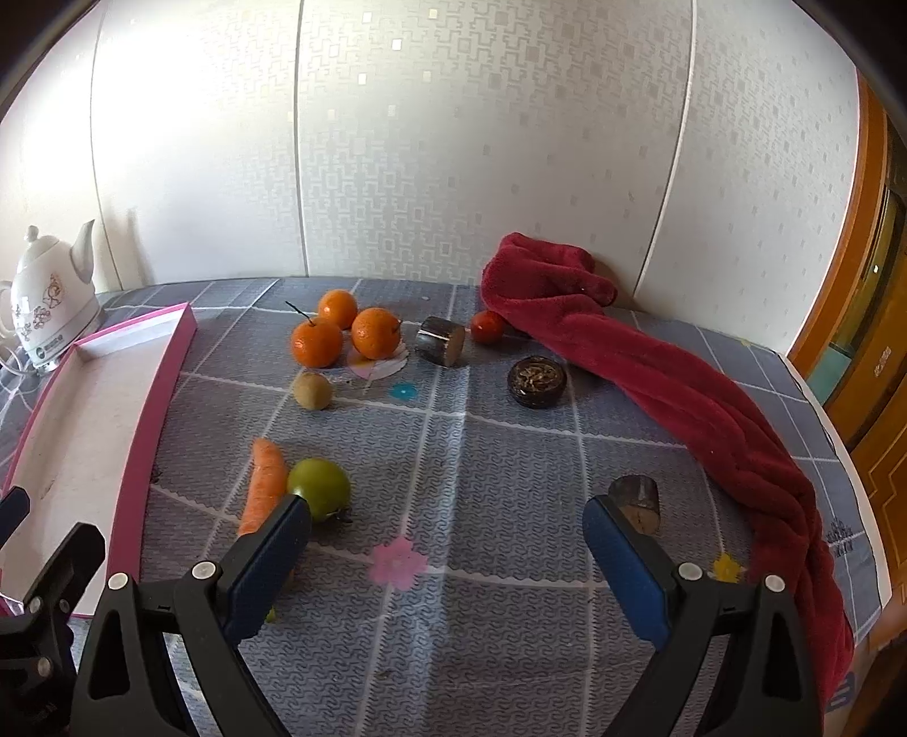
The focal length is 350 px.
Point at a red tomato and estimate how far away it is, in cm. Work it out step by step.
Position in the image: (488, 326)
Opposite edges: (470, 324), (505, 332)
Size in pixels = √((505 - 470)² + (332 - 324)²) = 36 px
Actual size ≈ 3.0 cm
Depth = focal length × actual size / size in pixels = 350 × 3.0 / 36 = 29.2 cm
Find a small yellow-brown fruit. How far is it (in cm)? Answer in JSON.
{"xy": [312, 390], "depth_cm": 21.6}
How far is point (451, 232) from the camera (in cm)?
34.1
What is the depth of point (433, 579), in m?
0.15
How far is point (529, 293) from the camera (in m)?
0.27
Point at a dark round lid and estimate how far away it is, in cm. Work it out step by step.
Position in the image: (536, 381)
Opposite edges: (510, 369), (561, 394)
Size in pixels = √((561 - 510)² + (394 - 369)²) = 57 px
Actual size ≈ 4.1 cm
Depth = focal length × actual size / size in pixels = 350 × 4.1 / 57 = 25.2 cm
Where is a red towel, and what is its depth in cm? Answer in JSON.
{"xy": [681, 386], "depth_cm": 21.5}
